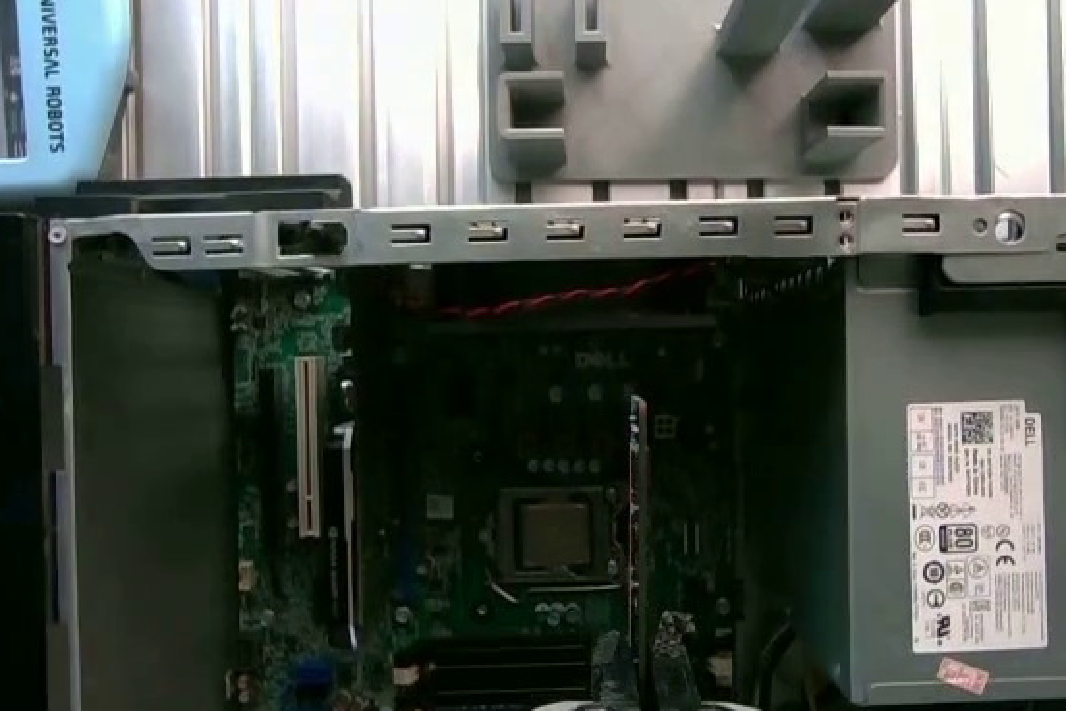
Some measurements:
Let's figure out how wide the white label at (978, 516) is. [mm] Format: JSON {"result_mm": 42}
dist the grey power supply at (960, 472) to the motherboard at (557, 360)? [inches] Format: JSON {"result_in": 7.6}
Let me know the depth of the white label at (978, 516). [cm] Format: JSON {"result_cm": 23.6}
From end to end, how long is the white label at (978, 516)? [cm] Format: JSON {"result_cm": 7.7}
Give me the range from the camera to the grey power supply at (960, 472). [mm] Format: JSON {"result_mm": 236}
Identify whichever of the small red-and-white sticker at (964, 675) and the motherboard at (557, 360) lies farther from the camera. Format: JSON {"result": "motherboard"}
